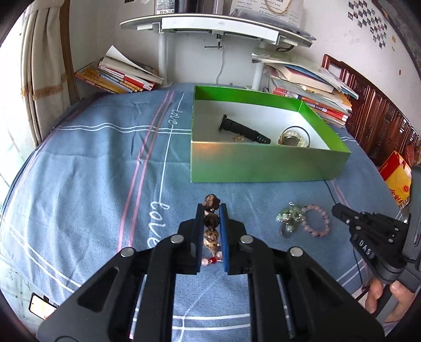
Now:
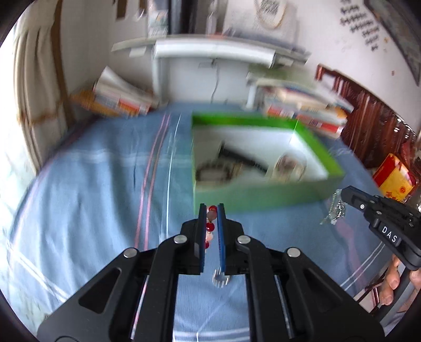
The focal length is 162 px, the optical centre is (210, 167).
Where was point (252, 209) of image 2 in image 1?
[253, 179]
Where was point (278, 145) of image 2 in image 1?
[282, 125]
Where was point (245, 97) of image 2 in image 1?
[250, 82]
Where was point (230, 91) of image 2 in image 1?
[235, 74]
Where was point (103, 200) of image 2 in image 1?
[98, 166]
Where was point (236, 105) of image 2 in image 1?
[240, 87]
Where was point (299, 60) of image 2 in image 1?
[303, 42]
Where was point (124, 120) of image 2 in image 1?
[127, 96]
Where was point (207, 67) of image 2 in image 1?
[213, 49]
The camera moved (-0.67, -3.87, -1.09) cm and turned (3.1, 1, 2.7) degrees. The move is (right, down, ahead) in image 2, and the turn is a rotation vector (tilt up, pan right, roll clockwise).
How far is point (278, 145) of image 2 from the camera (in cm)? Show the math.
In image 1: (282, 125)
Lens distortion: too large to triangulate
Depth ≈ 40.1 cm
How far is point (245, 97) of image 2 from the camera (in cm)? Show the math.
In image 1: (250, 82)
Lens distortion: too large to triangulate
Depth ≈ 62.9 cm
